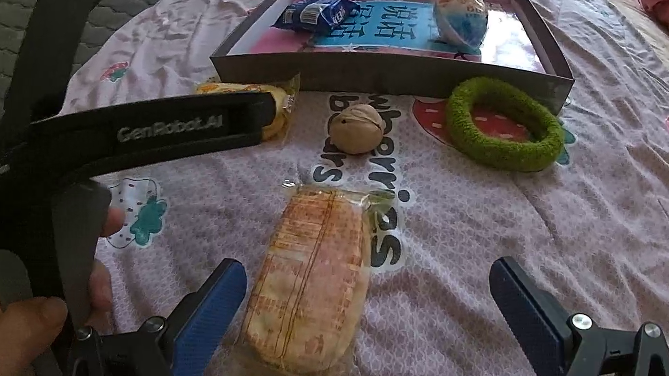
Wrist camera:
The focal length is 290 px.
For it to be horizontally centred in the picture, the round wrapped snack would have to travel to the left.
To place the round wrapped snack at the orange cracker pack, the robot would have to move it horizontally to the left in the image.
Moving the round wrapped snack over to the blue snack packet requires a horizontal shift in the frame to the left.
With respect to the round wrapped snack, the walnut is positioned to the left in the frame.
